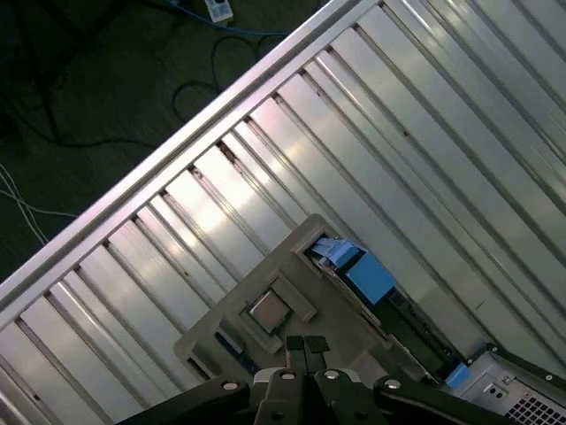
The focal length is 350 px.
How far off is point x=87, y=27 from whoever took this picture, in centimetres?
118.4 centimetres
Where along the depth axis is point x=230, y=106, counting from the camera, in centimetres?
38.5 centimetres
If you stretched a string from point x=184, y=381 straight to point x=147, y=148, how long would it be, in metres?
1.003 metres
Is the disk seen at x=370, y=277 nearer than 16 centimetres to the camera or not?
no
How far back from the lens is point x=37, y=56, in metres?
1.170 metres
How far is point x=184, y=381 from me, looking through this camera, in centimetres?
36.6 centimetres
